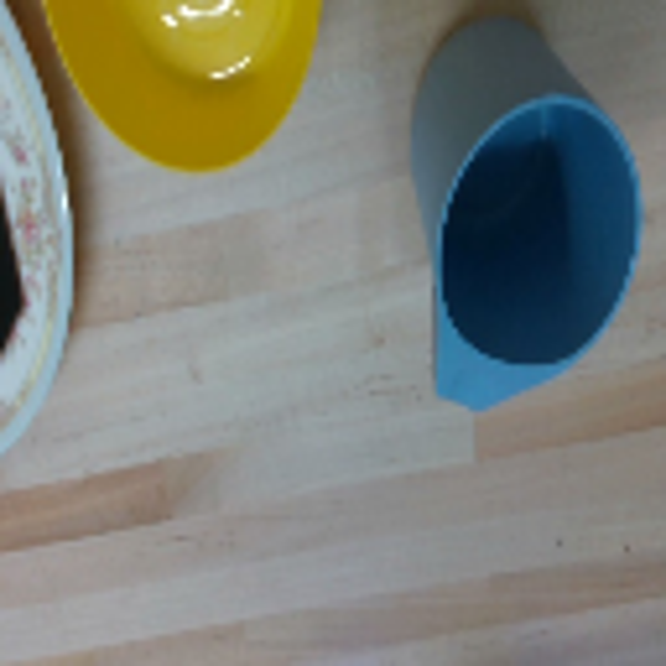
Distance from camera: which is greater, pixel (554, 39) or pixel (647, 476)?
That would be pixel (647, 476).

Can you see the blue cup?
Yes.

